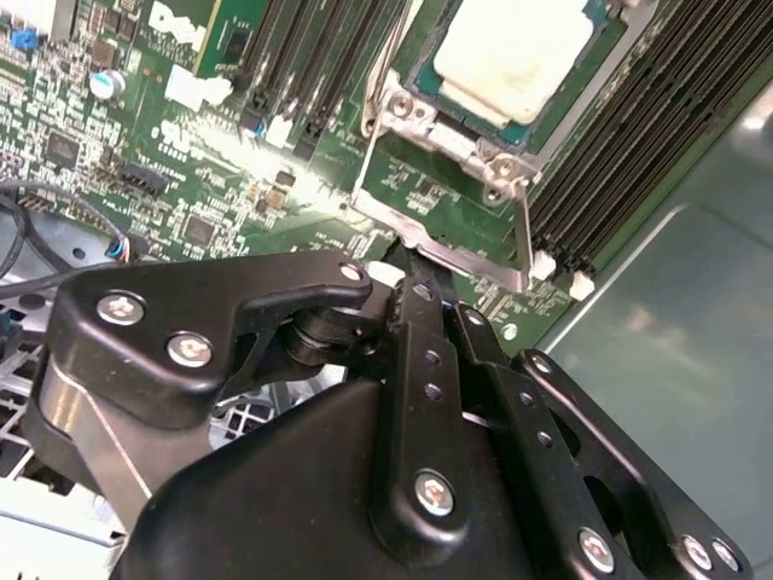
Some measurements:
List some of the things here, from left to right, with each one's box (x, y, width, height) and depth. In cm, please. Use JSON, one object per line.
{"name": "green motherboard", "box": [0, 0, 690, 353], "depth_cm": 17.9}
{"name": "blue connector", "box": [11, 29, 29, 22], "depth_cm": 16.0}
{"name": "black microchip", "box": [45, 132, 35, 37], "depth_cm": 18.5}
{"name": "black microchip", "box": [99, 145, 15, 22], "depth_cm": 18.5}
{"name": "black microchip", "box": [104, 10, 18, 24], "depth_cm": 16.2}
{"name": "black microchip", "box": [117, 18, 19, 23], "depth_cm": 16.3}
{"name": "black microchip", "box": [184, 216, 31, 30], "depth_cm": 20.3}
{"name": "black microchip", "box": [222, 30, 28, 34], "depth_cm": 15.1}
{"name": "black memory slot", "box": [233, 0, 51, 91], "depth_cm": 16.4}
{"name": "black memory slot", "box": [251, 0, 69, 114], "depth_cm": 16.6}
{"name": "black microchip", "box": [275, 172, 21, 15], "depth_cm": 19.1}
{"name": "black memory slot", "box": [283, 0, 71, 118], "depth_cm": 17.2}
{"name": "black memory slot", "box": [295, 0, 113, 160], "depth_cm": 17.3}
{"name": "black memory slot", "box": [533, 0, 240, 267], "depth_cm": 17.0}

